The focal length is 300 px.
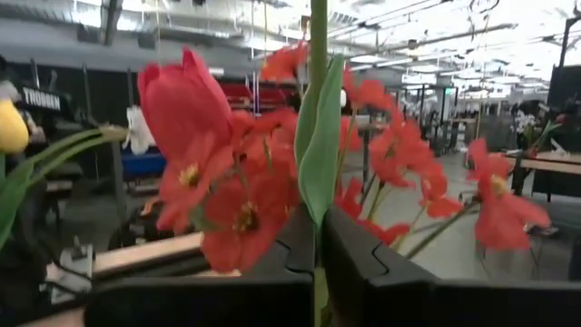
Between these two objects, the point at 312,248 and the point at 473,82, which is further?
the point at 473,82

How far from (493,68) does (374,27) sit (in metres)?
1.91

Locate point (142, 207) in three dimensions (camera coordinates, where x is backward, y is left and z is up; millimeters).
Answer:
(-1666, 860, -244)

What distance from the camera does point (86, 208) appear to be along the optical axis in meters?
2.34

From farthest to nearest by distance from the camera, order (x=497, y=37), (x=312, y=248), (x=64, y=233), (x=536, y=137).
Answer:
(x=497, y=37) > (x=64, y=233) > (x=536, y=137) > (x=312, y=248)

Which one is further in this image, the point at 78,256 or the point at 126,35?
the point at 126,35

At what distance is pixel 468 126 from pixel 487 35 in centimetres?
136.7

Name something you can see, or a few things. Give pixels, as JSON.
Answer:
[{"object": "stalk", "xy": [317, 54]}, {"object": "red blooms", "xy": [245, 200]}]

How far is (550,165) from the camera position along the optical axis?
1.79 m

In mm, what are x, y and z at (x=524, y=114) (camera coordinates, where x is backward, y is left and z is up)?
(-2026, -1637, 353)

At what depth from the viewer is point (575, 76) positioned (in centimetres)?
246.1

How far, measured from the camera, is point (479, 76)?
4.49 m

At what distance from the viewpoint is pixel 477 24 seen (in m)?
4.13

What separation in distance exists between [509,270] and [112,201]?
314.4cm

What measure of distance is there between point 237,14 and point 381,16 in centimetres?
219.7

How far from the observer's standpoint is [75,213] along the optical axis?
2.28m

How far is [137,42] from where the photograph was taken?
4.13 meters

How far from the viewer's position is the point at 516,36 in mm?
4175
